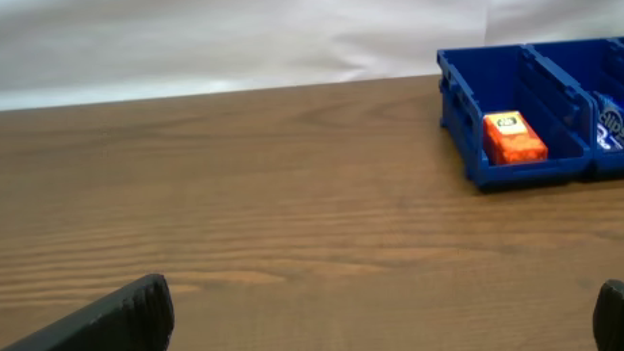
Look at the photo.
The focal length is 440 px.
[request] How big is the sideways gap from the hand to the orange candy at (513, 144), and which way? [millimetres] Use a full sentence.
[reply] The left/right gap between the gripper fingers and the orange candy at (513, 144) measures 104 millimeters right.
[request] How far forward, along the gripper's axis, is the orange candy at (513, 144) from the tips of the jaws? [millimetres] Use a full sentence.
[reply] The approach-axis offset between the TCP and the orange candy at (513, 144) is 279 millimeters.
